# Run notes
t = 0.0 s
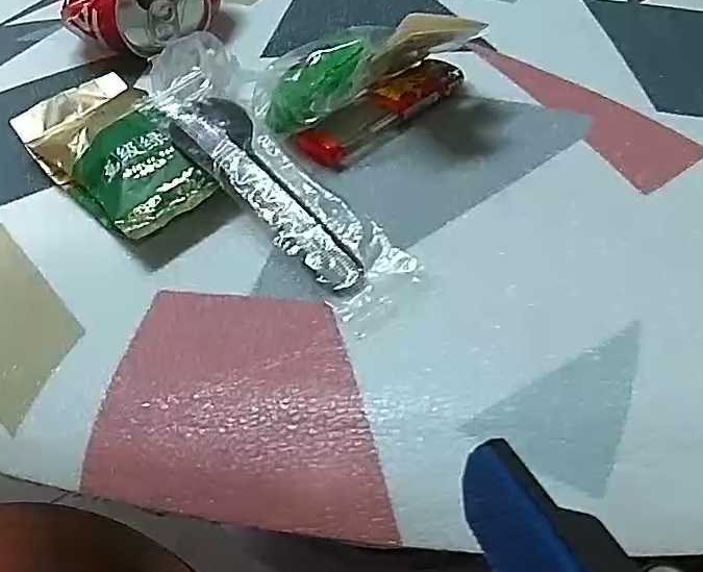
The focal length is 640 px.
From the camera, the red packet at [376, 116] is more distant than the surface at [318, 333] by 6.4 cm.
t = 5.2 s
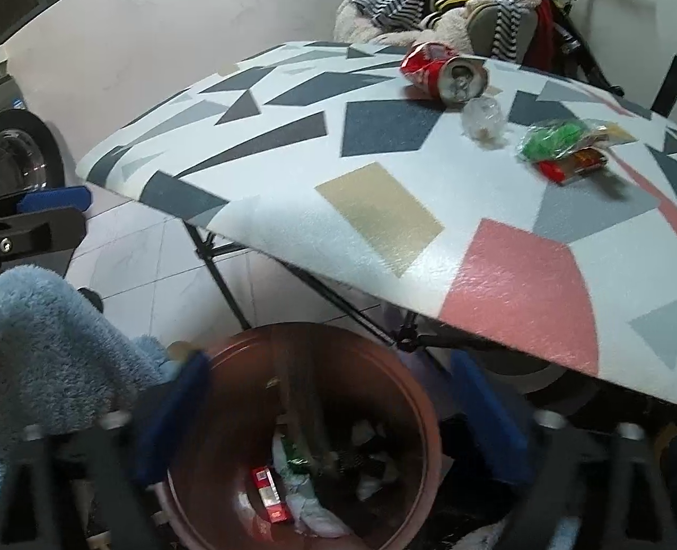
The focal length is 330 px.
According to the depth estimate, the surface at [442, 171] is 20.5 cm from the camera.
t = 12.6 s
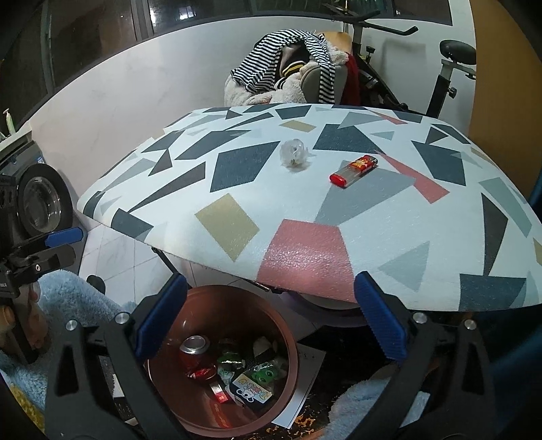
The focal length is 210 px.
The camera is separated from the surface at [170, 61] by 82.0 cm.
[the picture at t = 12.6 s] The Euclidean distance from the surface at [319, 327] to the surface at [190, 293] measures 39.4 cm.
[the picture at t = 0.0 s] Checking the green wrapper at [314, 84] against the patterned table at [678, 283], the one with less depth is the patterned table.
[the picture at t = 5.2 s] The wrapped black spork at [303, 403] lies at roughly 42.4 cm from the camera.
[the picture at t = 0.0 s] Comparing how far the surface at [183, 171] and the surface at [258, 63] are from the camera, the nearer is the surface at [183, 171].
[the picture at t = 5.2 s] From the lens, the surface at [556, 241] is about 15.3 cm away.
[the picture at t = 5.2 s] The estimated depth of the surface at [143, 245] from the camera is 98.9 cm.
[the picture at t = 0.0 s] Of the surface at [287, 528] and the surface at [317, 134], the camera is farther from the surface at [317, 134].
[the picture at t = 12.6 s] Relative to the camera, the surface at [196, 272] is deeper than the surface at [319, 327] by 24.4 cm.
